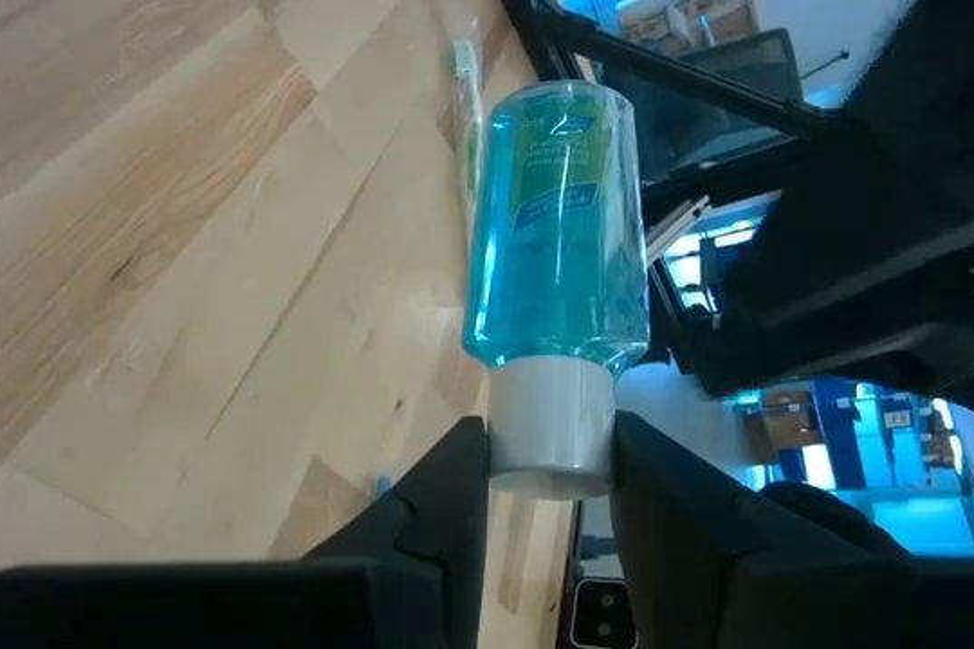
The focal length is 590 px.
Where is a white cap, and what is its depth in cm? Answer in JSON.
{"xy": [551, 390], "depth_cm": 9.7}
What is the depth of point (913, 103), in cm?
9.8
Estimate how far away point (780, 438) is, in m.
4.983
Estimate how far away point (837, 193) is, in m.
0.100
